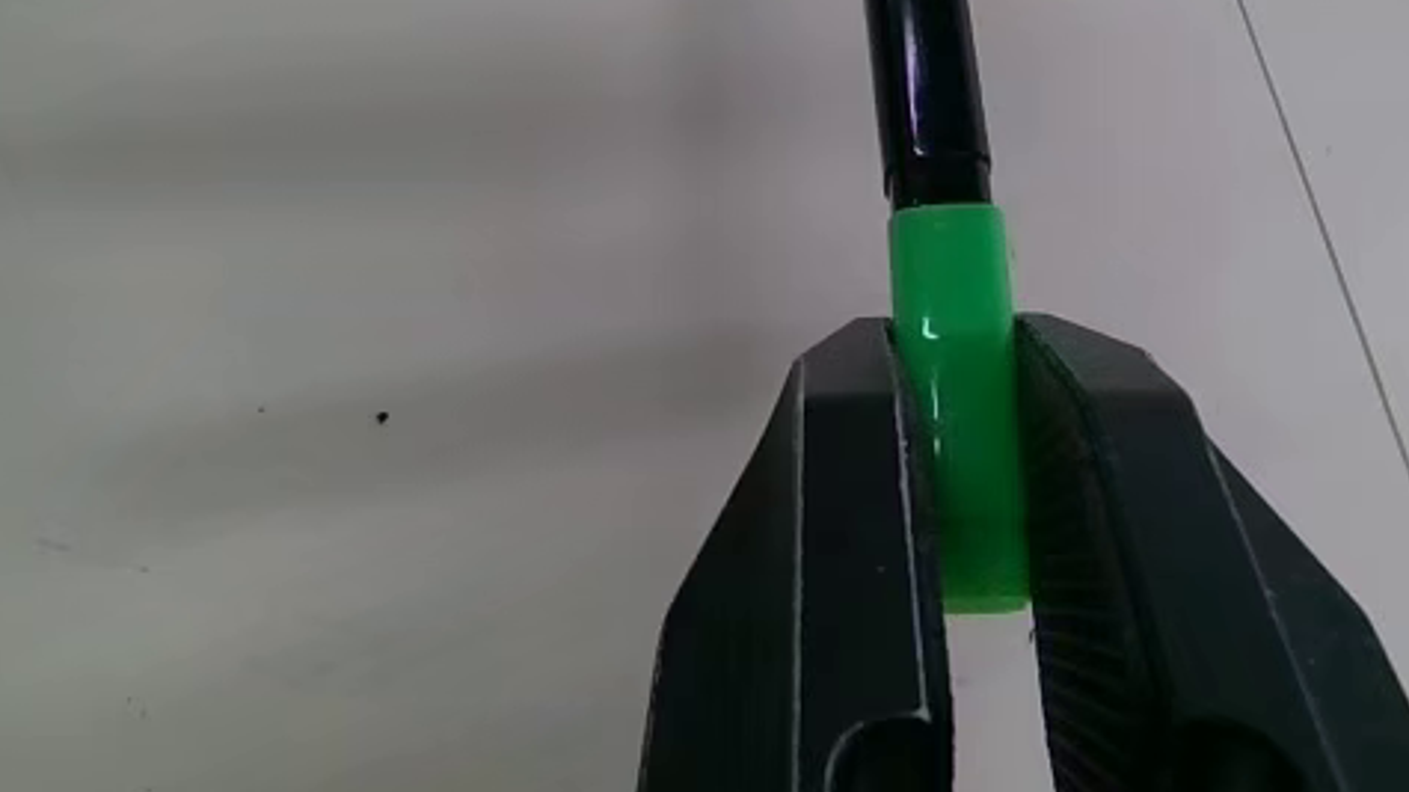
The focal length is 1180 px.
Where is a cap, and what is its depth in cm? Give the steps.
Pixel: (956, 419)
Endpoints: (946, 207), (975, 612)
Apparent size = √((975 - 946)² + (612 - 207)²) = 406 px
Actual size ≈ 3.3 cm
Distance = focal length × actual size / apparent size = 1180 × 3.3 / 406 = 9.6 cm
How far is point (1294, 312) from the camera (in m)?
0.270
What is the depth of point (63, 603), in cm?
14.6
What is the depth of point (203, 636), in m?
0.152
